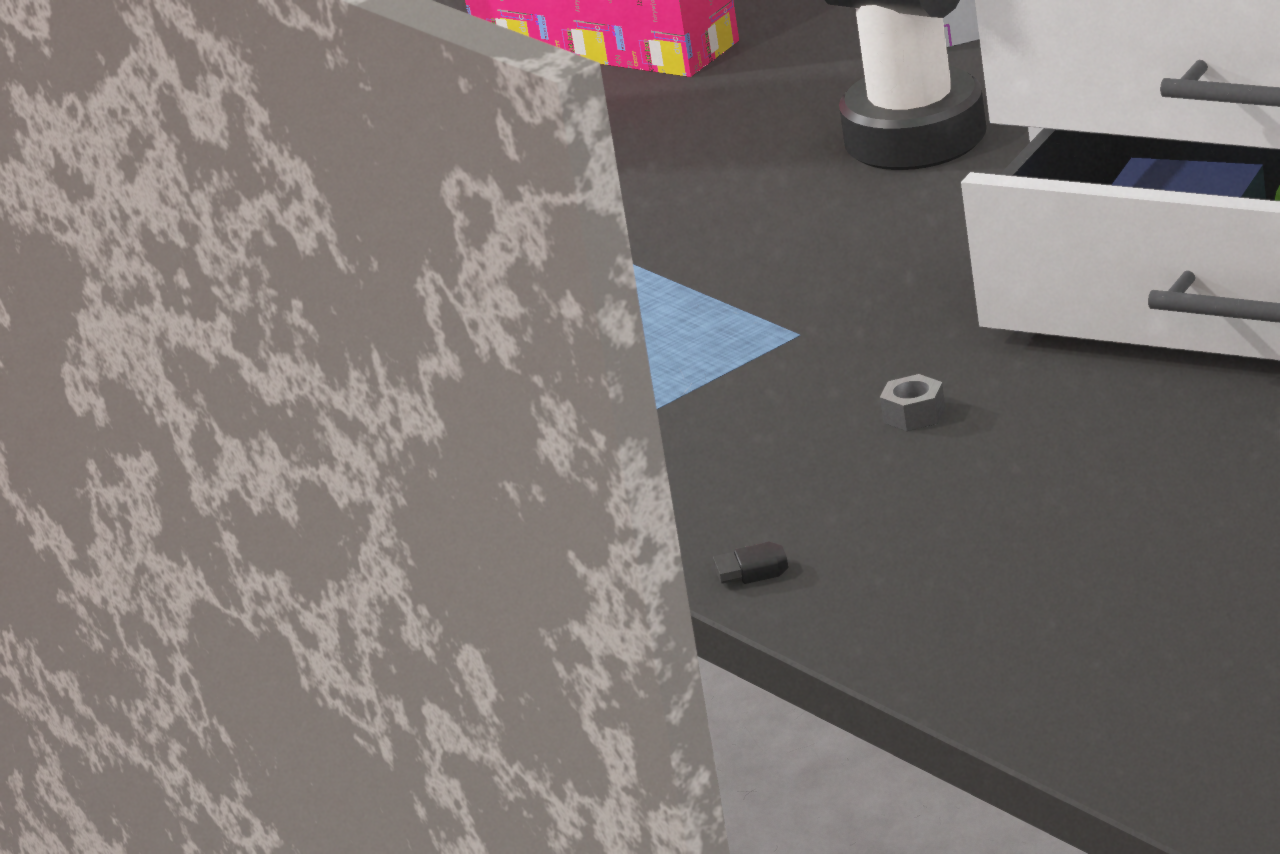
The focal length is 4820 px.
Input: is the camera less than 5.1 m away from point (814, 104)
Output: yep
Input: How do point (980, 217) and point (1210, 794) compare, which is closer to the camera? Answer in a sentence.
Output: Of point (980, 217) and point (1210, 794), nearest the camera position is point (1210, 794).
Input: Verify: point (35, 48) has smaller depth from the camera than point (698, 621).
Output: yep
Input: What depth would a depth sensor at the camera report for the plug at (751, 563) (meters)? Answer in a sentence.
Output: The z-distance from the camera to the plug at (751, 563) is 2.60 m.
Input: Estimate how far point (35, 48) lies from point (1210, 794) in the physical scene. [meters] Answer in a sentence.
Output: The vector from point (1210, 794) to point (35, 48) has a length of 0.70 m.
Input: Based on this photo, what's the distance between the plug at (751, 563) and point (1045, 716) (meters)? Answer in a sentence.
Output: The distance from the plug at (751, 563) to point (1045, 716) is 0.23 m.
Input: Is point (827, 676) less than 4 m from the camera?
Output: yep
